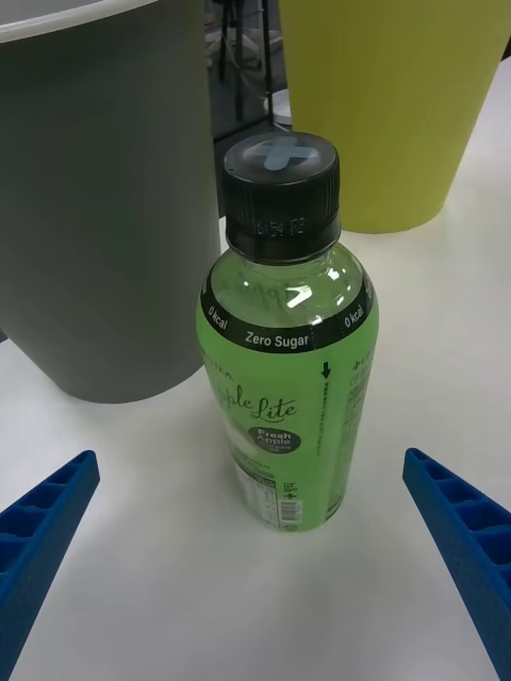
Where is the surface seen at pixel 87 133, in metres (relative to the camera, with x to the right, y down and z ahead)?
(-0.066, -0.084, 0.166)

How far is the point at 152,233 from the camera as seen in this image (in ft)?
0.714

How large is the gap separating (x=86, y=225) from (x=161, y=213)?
0.038m

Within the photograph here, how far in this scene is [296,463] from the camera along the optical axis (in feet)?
0.544

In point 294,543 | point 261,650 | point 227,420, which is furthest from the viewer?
point 294,543

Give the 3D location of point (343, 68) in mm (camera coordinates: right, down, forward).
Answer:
(67, -204, 309)

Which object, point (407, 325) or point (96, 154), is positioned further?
point (407, 325)

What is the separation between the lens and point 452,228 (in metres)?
0.414

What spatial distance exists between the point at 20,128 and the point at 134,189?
2.07 inches

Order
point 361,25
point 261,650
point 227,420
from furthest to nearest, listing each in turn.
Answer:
1. point 361,25
2. point 261,650
3. point 227,420

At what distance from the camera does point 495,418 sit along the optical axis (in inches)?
10.87

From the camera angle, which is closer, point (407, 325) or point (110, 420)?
point (110, 420)

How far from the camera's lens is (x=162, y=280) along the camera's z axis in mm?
243

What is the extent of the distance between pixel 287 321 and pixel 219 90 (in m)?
3.030

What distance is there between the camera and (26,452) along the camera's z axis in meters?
0.292

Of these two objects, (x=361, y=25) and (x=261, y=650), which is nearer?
(x=261, y=650)

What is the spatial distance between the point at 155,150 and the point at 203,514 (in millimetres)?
203

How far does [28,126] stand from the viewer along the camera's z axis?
15.3 cm

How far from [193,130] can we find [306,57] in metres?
0.181

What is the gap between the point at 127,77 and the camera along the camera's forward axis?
0.161m

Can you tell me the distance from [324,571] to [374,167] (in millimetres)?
317

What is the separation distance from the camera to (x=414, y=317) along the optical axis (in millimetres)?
341

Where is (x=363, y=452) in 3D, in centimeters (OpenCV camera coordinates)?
(7.1, 7.1, 26.9)
